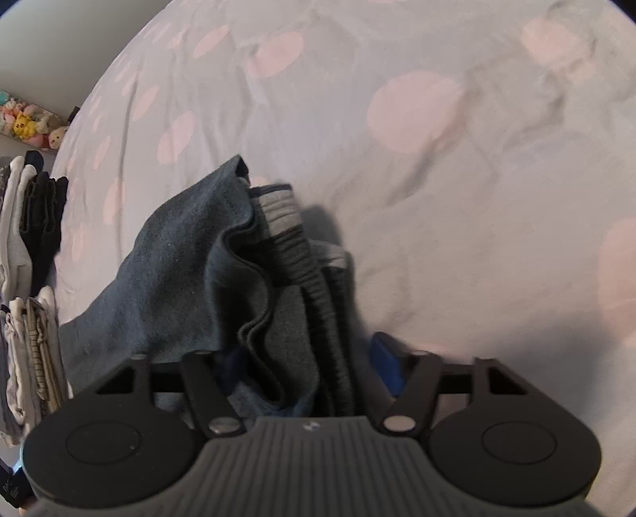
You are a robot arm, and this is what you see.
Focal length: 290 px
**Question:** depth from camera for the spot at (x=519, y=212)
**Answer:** 13.3 centimeters

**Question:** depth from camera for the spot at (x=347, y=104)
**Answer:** 19.6 centimeters

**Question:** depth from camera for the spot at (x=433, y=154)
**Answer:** 16.1 centimeters

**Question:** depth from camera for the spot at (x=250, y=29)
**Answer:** 28.6 centimeters

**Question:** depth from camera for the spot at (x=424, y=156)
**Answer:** 16.4 centimeters

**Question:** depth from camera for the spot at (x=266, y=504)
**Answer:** 3.6 centimeters

